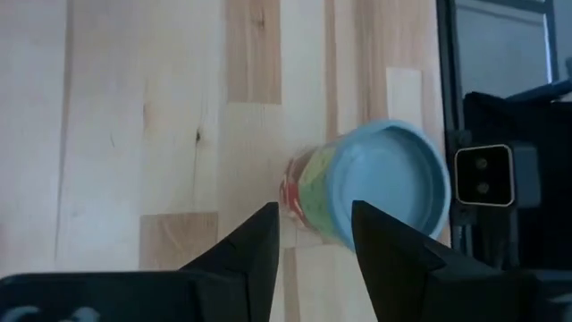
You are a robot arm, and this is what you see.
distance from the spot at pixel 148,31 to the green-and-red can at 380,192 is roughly 16.7 centimeters
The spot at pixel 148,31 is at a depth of 17.9 centimeters.
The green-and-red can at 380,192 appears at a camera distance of 12.8 centimeters.
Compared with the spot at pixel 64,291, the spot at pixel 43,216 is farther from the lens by 12.0 centimeters.
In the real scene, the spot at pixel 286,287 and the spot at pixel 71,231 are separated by 12.9 centimeters, point to point.
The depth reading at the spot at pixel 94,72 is 16.9 centimeters.
